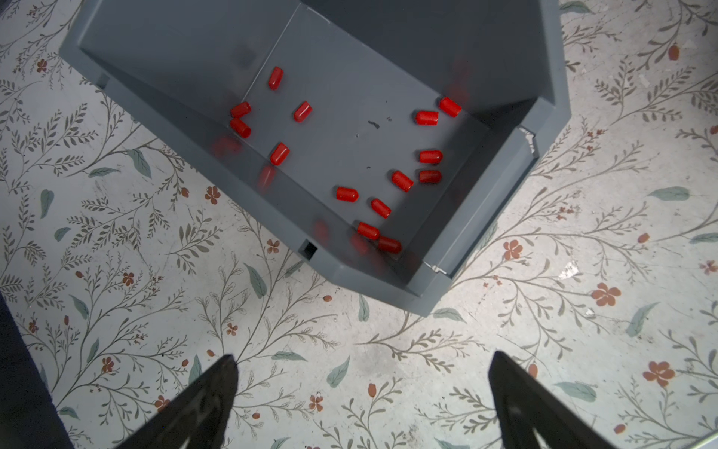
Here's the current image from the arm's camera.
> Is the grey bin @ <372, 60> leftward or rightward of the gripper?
right
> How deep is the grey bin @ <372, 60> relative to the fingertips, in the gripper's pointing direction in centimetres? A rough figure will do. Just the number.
20
